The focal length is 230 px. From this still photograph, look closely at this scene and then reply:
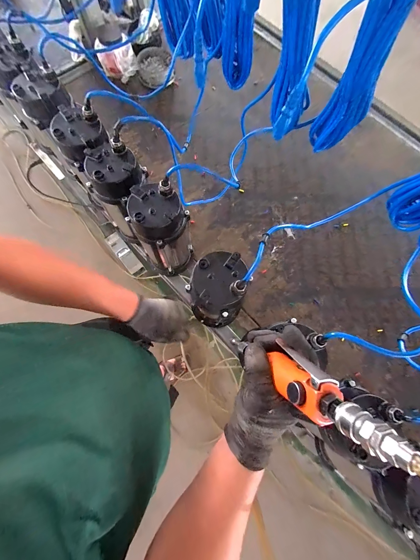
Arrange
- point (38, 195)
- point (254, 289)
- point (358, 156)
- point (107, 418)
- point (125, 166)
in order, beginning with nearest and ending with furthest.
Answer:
point (107, 418) → point (125, 166) → point (254, 289) → point (358, 156) → point (38, 195)

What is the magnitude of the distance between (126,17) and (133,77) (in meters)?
0.317

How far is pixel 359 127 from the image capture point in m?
0.912

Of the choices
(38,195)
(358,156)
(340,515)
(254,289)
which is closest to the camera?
(254,289)

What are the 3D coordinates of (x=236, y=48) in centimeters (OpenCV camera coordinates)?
(5.3, -47.0, 46.8)

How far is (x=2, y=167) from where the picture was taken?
1688 mm

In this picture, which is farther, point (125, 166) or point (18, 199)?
point (18, 199)

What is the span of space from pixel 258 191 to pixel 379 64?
19.68 inches

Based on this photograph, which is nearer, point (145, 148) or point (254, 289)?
point (254, 289)

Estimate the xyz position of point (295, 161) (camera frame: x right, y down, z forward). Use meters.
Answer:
(0.305, -0.421, 0.821)

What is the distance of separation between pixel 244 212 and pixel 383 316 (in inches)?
21.56

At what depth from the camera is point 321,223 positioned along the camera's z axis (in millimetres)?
531

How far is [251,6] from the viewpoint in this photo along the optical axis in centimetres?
39.5

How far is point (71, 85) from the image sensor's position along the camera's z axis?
95.8 centimetres

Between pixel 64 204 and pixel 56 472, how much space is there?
1.899 meters

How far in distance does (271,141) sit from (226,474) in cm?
93.5

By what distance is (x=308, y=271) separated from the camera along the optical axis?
29.52 inches

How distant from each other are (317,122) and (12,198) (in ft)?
7.141

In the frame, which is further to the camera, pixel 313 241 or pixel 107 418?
pixel 313 241

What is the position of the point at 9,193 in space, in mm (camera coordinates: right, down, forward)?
(-1525, -659, 1752)

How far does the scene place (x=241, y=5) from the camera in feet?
1.282

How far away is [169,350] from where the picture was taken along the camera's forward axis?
4.571ft

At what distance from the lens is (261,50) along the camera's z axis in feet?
3.374
